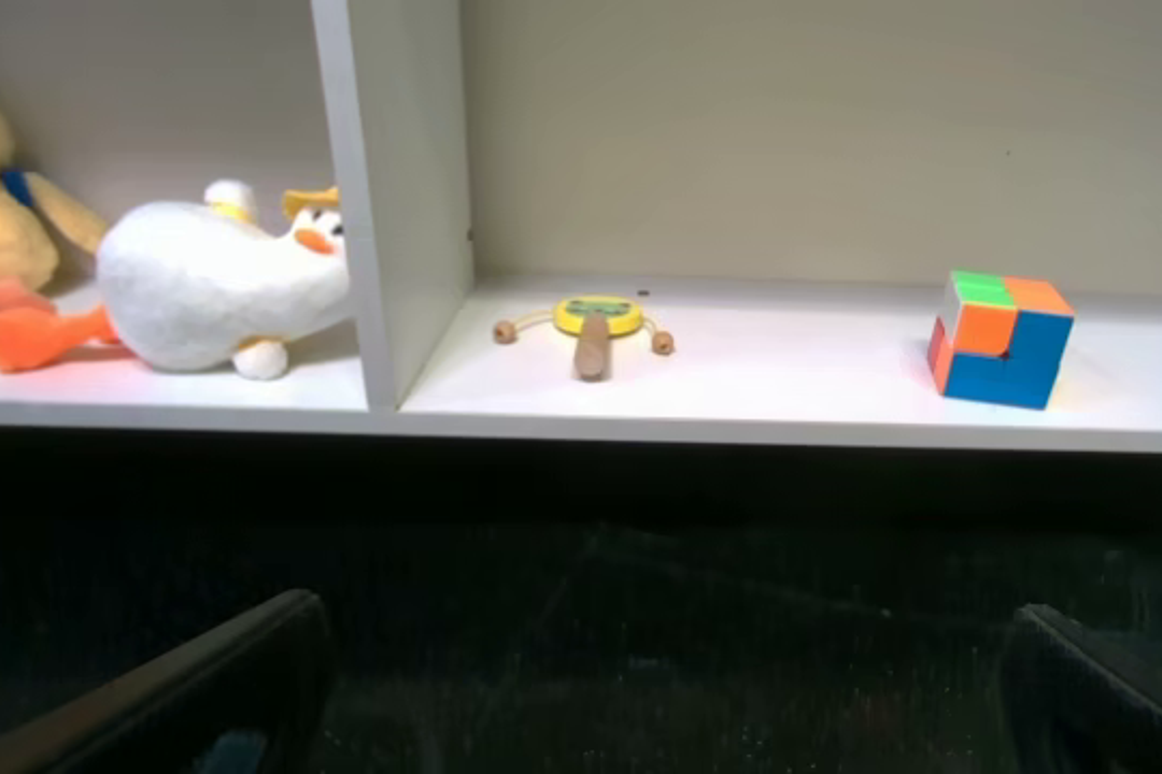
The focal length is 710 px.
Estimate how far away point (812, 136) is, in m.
0.44
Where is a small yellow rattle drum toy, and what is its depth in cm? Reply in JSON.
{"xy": [599, 319], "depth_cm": 38.2}
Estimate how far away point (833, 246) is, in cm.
47.1
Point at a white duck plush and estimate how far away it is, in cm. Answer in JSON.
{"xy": [218, 289], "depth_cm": 29.7}
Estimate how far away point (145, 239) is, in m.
0.29
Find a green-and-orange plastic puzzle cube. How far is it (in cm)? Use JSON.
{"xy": [1001, 334], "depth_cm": 32.8}
